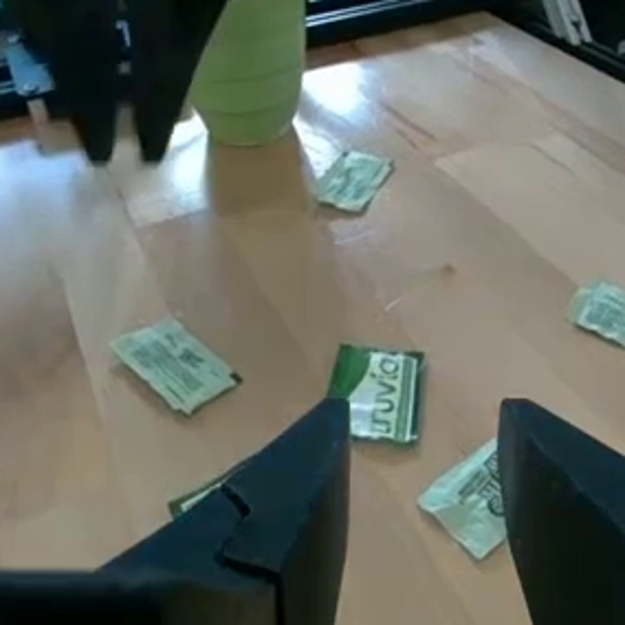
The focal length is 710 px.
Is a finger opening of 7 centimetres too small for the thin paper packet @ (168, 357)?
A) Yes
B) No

B

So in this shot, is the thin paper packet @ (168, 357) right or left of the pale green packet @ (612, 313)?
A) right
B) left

B

